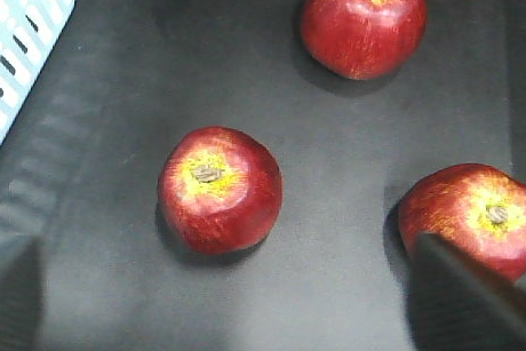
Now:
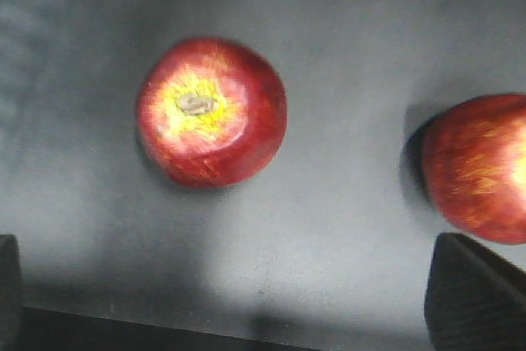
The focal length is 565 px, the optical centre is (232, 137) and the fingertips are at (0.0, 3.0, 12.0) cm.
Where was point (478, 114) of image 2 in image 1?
[436, 180]
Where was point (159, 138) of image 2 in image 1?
[178, 202]
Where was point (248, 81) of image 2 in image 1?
[249, 155]
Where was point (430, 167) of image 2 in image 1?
[405, 229]
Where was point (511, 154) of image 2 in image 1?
[463, 205]
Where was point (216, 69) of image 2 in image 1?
[223, 146]
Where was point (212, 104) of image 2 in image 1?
[220, 173]
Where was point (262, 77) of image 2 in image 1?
[260, 154]
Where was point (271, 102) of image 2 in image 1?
[268, 174]
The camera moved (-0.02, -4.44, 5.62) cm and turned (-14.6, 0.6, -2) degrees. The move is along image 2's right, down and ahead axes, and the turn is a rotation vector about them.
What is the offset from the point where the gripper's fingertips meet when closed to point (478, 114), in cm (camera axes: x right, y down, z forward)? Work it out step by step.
In image 1: (436, 180)
Lens distortion: small
Without the rotation = (436, 180) rotated by (14.6, -0.6, 2) degrees = (433, 42)
Parallax in y = 42 - 114 = -72 px
Pixels from centre = 42 - 137 = -95 px
Depth = (focal length * move down - pixels from centre * move ahead) / parallax = (565 * (-4.44) - (-95) * 5.62) / (-72) = (-2508.6 - (-533.9)) / (-72) = -1974.7 / (-72) = 27.4 cm
Right of the camera ≈ 11.8 cm
Down from the camera ≈ -1.1 cm
Offset = (right, down, depth) - fingertips = (11.8, -1.1, 27.4) - (0.0, 3.0, 12.0) = (11.8, -4.1, 15.4) cm
Is that point where the fingertips would close? no
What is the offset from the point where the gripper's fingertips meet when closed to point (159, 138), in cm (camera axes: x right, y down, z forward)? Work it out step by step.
In image 1: (178, 202)
Lens distortion: small
Without the rotation = (178, 202) rotated by (14.6, -0.6, 2) degrees = (172, 55)
Parallax in y = 55 - 138 = -83 px
Pixels from centre = 55 - 137 = -82 px
Depth = (focal length * move down - pixels from centre * move ahead) / parallax = (565 * (-4.44) - (-82) * 5.62) / (-83) = (-2508.6 - (-460.84)) / (-83) = -2047.76 / (-83) = 24.7 cm
Right of the camera = (x - centre x) * depth / focal length = (159 - 232) * 24.7 / 565 = -3.2 cm
Down from the camera = (y - centre y) * depth / focal length = (138 - 137) * 24.7 / 565 = 0.0 cm
Offset = (right, down, depth) - fingertips = (-3.2, 0.0, 24.7) - (0.0, 3.0, 12.0) = (-3.2, -3.0, 12.7) cm
Is that point where the fingertips would close? no
